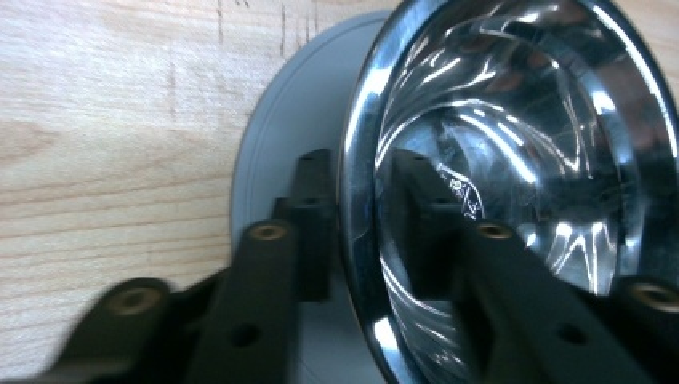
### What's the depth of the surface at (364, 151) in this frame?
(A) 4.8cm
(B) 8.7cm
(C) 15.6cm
(B)

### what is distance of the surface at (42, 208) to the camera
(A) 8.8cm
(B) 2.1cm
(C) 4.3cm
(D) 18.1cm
(A)

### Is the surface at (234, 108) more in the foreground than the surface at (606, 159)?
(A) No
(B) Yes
(B)

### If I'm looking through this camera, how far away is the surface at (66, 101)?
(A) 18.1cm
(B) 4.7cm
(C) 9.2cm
(C)

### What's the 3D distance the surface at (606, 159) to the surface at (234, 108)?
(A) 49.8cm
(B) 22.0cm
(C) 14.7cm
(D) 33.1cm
(C)

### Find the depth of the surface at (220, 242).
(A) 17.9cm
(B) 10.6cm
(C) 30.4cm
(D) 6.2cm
(B)

